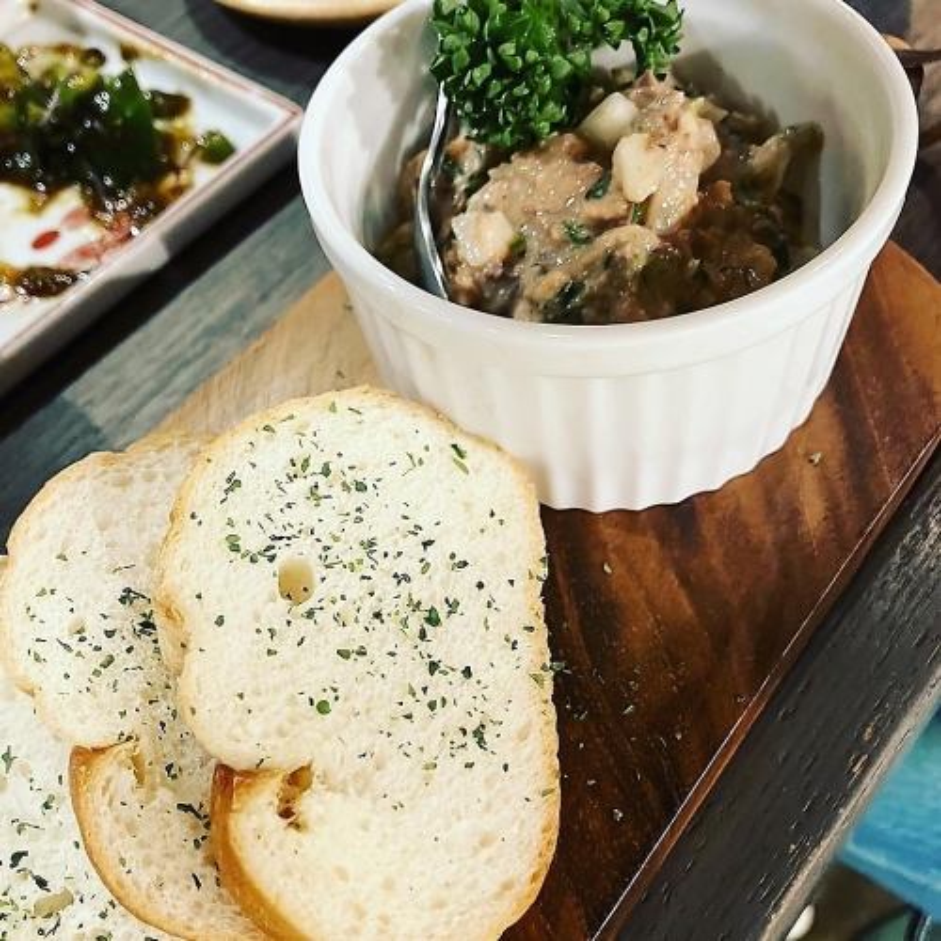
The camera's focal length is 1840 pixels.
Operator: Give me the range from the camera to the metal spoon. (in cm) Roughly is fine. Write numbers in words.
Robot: twenty-seven centimetres
